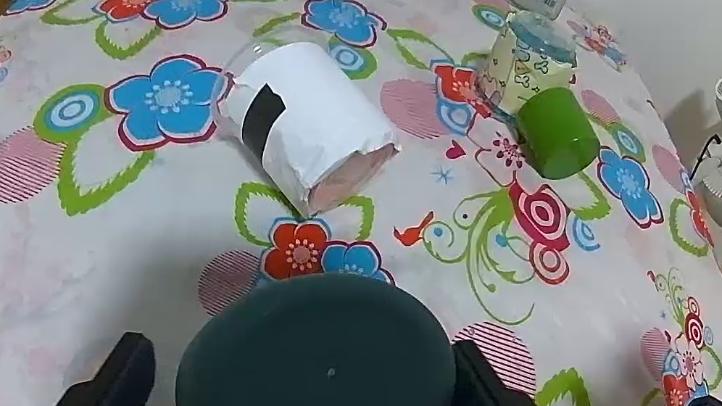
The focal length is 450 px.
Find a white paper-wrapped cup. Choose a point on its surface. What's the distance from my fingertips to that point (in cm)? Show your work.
Where the fingertips would meet: at (294, 337), depth ≈ 13.1 cm
White paper-wrapped cup: at (320, 138), depth ≈ 19.3 cm
Ahead = object depth − fingertip depth = 19.3 − 13.1 = 6.2 cm
Right of the fingertips ≈ 1.1 cm
Down from the fingertips ≈ -7.1 cm
Distance = √(ahead² + right² + down²) = √(6.2² + 1.1² + (-7.1)²) = 9.5 cm
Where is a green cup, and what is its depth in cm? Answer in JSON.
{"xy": [562, 145], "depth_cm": 25.6}
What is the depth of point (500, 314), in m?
0.222
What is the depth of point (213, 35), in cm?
32.8
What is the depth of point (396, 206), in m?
0.253
